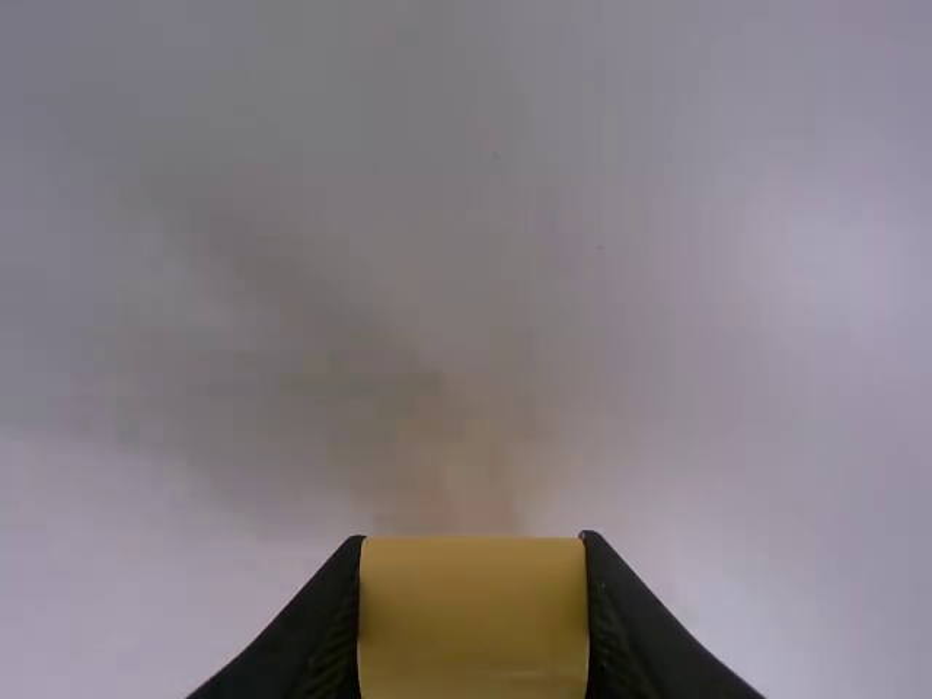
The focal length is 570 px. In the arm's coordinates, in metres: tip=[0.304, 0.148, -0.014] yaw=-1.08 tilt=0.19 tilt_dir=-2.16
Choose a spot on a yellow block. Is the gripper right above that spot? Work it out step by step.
Yellow block: at (474, 621)
Going straight down, the gripper lands at: (471, 565)
Error right in the picture ≈ -0.001 m
Error up in the picture ≈ 0.006 m (as if seen from straight overhead; perspective puts the point's pixel below the landing spot)
Picture right, in the arm's axes = (cos(yaw), sin(yaw)) = (cos(-1.08), sin(-1.08)) = (0.471, -0.882)
Picture up, in the arm's axes = (-sin(yaw), cos(yaw)) = (0.882, 0.471)
Move = error right × picture right + error up × picture up = -0.001 × (0.471, -0.882) + 0.006 × (0.882, 0.471) = (0.005, 0.004) m
Target = tip + move = (0.304, 0.148) + (0.005, 0.004) = (0.309, 0.152) m
Length of the move = √(0.005² + 0.004²) = 0.006 m
Lined up (within 0.02 m)? 0.006 < 0.02, so yes
